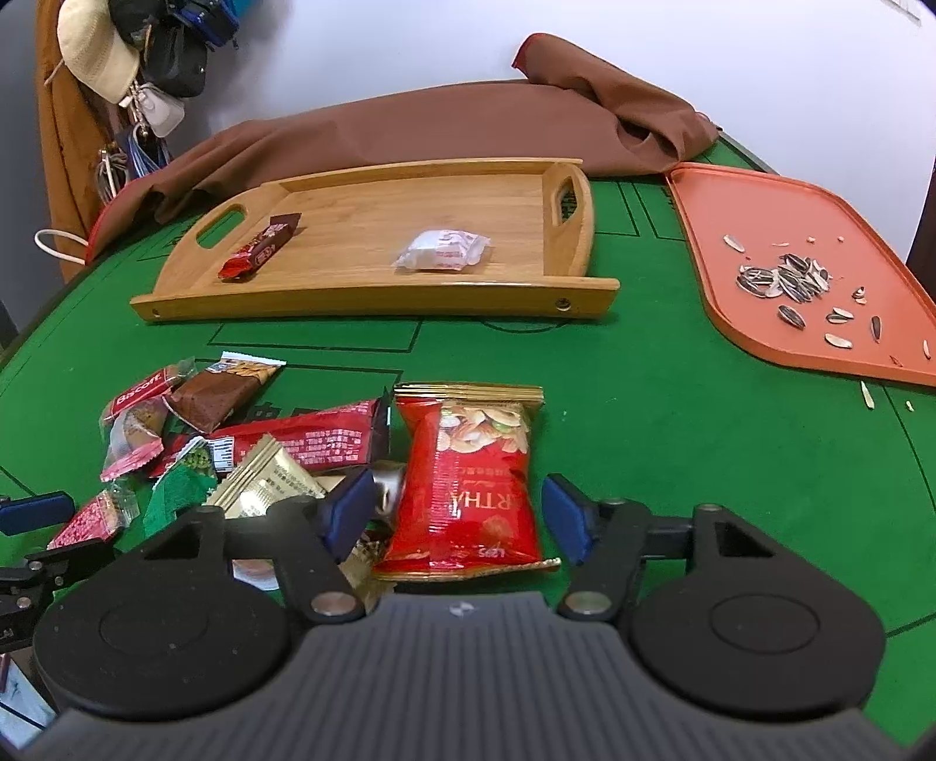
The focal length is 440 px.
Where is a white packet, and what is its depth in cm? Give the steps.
Location: (442, 250)
Edge pixels: (403, 250), (485, 250)
Size in pixels = 485 - 403 = 82 px
Actual size ≈ 5.4 cm
Distance from the camera = focal length × actual size / size in pixels = 440 × 5.4 / 82 = 29.0 cm
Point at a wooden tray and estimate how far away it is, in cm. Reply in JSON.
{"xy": [375, 302], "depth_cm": 26.3}
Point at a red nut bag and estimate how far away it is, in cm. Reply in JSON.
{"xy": [468, 475], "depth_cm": 14.6}
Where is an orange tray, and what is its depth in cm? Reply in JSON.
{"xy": [819, 235], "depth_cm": 31.1}
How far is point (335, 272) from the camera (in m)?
0.305
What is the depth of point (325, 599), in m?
0.058
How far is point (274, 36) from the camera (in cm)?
76.7
